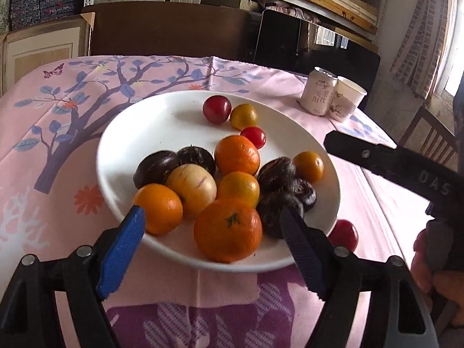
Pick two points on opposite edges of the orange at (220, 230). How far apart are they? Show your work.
Actual span ≈ 4.4 cm
Edges: (193, 230), (262, 230)
Span in pixels = 262 - 193 = 69 px
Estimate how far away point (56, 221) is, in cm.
14.7
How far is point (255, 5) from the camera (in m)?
1.009
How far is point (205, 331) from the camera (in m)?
0.110
